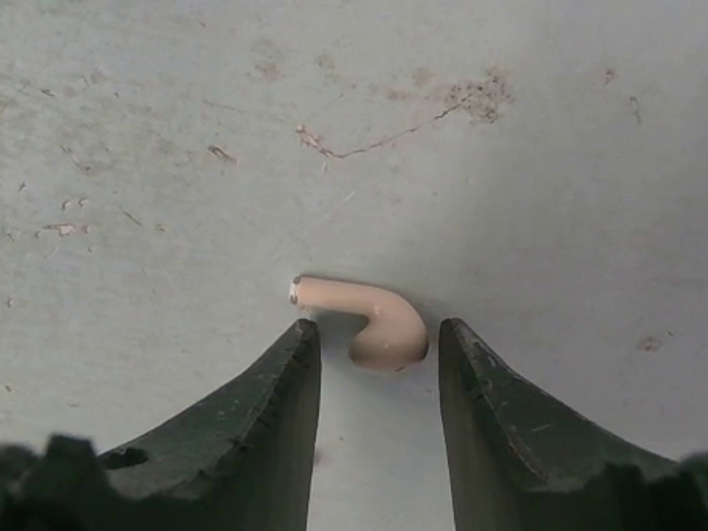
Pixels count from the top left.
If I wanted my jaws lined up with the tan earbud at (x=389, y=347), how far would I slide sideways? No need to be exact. Right: 3 mm.
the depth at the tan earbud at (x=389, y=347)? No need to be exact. 145 mm.
